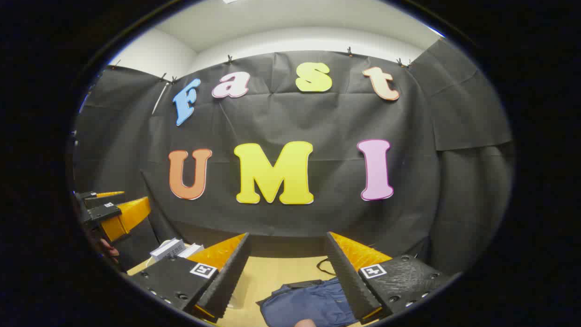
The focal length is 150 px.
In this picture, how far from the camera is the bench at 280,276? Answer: 0.477 meters
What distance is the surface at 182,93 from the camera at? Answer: 0.794 meters
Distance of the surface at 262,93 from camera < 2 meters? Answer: yes
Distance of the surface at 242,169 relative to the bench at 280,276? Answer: 0.594 meters
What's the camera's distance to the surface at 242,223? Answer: 0.655 meters
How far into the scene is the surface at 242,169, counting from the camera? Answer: 0.692 meters
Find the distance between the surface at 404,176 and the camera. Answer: 0.634 meters
